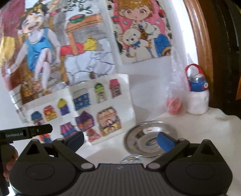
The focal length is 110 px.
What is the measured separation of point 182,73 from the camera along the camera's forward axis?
0.35 metres

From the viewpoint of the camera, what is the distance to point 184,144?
7.3cm

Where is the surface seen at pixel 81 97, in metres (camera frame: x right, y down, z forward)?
(-0.123, -0.003, 0.346)

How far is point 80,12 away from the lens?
0.934ft

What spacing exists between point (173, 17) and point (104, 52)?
372 millimetres

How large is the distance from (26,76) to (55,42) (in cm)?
14.3

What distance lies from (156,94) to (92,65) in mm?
260

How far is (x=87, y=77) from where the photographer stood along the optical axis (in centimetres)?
34.1

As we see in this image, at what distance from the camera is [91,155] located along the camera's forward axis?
33.0 cm

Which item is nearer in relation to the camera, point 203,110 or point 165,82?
point 203,110

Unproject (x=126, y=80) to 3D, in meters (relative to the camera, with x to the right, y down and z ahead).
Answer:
(0.019, -0.059, 0.375)

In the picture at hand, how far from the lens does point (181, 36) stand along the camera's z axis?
1.385 feet

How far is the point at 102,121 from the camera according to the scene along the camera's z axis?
1.252 ft

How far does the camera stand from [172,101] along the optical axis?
1.307ft

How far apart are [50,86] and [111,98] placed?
0.666ft

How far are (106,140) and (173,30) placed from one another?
0.53 meters

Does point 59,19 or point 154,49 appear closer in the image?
point 59,19

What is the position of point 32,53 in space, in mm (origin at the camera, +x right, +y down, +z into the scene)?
(-275, -144, 262)

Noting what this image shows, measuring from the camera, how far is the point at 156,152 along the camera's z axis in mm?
255

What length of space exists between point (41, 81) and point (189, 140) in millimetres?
482
